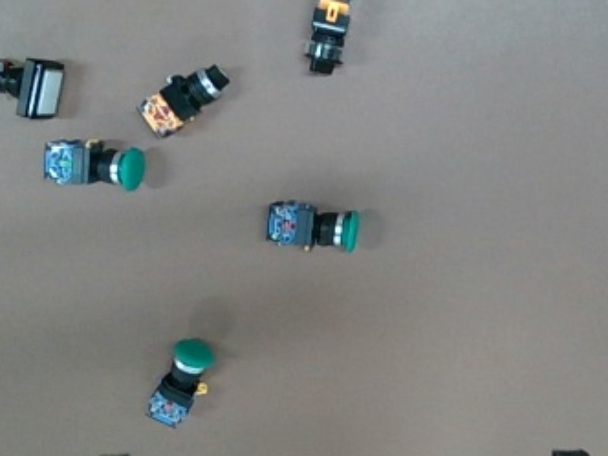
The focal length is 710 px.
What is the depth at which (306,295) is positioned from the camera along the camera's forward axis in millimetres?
668

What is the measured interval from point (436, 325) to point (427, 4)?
0.955 feet

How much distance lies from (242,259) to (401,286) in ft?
0.490

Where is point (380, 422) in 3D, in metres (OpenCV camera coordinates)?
(0.075, 0.188, 0.689)

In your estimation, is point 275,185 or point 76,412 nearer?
point 275,185

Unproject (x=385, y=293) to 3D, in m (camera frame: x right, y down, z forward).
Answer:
(0.077, 0.061, 0.659)

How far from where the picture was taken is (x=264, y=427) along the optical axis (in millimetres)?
705

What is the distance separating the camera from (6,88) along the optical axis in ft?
2.100

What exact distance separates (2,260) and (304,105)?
0.319 m

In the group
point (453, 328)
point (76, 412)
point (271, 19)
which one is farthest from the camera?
point (76, 412)

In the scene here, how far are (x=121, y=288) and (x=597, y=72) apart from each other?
47.6 cm

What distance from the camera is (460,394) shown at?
2.206 ft

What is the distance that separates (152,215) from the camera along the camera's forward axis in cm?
66.9

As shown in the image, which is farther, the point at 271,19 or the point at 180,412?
the point at 180,412

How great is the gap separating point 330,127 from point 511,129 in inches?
6.33

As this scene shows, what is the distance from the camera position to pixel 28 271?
0.696 metres

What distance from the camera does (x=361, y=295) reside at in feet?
2.171

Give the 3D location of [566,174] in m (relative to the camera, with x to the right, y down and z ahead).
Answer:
(0.236, -0.048, 0.613)

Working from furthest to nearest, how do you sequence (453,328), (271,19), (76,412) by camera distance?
(76,412), (453,328), (271,19)

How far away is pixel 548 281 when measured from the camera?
637 mm

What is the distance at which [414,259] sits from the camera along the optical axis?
64.8cm

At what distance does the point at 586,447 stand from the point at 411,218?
0.944ft

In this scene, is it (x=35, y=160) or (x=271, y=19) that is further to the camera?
(x=35, y=160)
